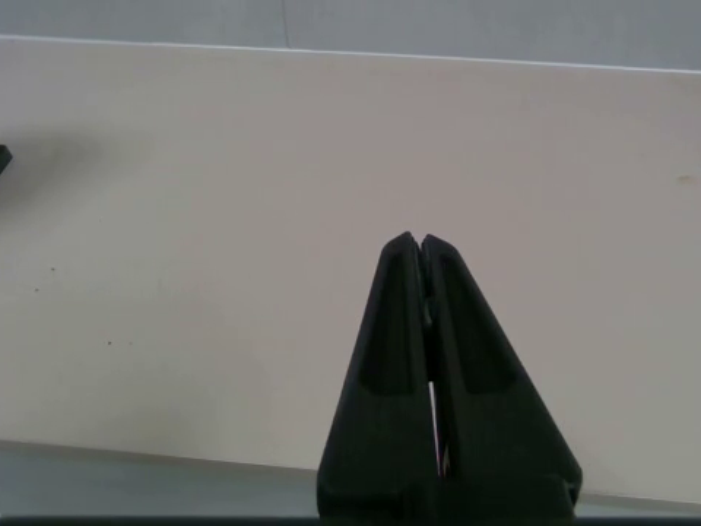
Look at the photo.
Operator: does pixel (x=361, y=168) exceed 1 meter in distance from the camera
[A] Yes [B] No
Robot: [B]
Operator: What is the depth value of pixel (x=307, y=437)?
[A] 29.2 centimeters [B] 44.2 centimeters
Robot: [A]
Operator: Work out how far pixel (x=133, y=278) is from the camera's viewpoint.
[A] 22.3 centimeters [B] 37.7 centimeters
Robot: [B]
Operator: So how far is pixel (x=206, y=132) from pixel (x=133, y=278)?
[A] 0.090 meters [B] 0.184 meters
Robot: [B]
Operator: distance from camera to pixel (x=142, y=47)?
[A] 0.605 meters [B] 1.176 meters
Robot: [A]
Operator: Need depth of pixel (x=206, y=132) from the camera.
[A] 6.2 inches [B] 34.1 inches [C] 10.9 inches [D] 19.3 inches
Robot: [D]
